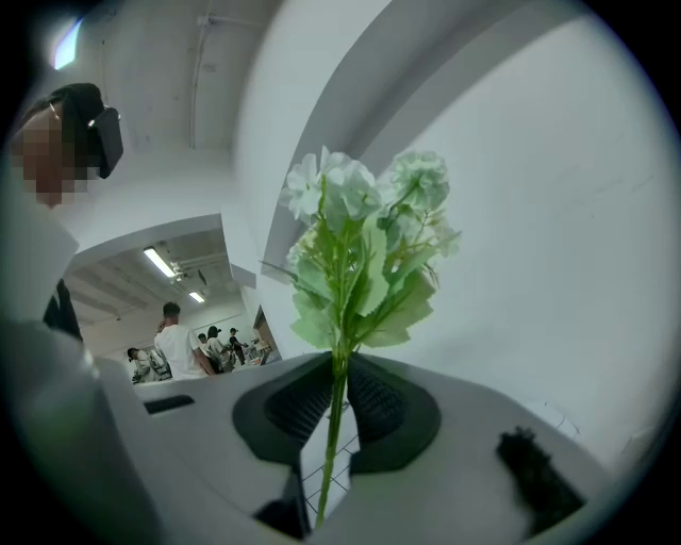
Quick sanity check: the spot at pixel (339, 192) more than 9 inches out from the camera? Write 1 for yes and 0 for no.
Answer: 0
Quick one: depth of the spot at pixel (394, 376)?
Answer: 7.1 centimetres
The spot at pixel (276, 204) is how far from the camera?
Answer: 53.3 centimetres
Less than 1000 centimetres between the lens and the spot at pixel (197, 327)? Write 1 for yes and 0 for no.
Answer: 1
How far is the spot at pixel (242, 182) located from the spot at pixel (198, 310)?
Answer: 562.5 centimetres
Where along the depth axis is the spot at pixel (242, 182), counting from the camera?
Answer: 100.4 centimetres
